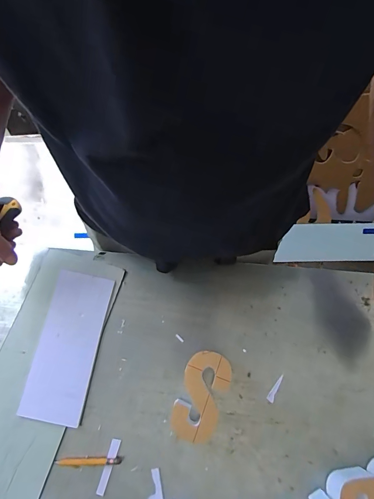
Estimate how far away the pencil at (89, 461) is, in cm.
43.4
